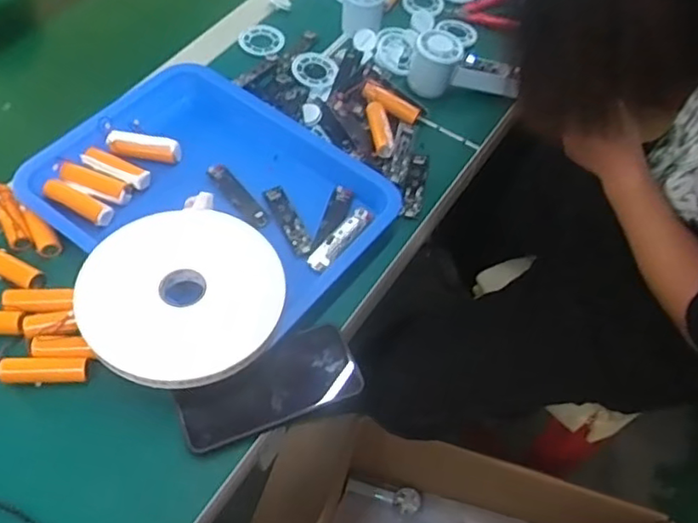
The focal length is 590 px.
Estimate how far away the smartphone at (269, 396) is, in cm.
53.4
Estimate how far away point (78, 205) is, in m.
0.597
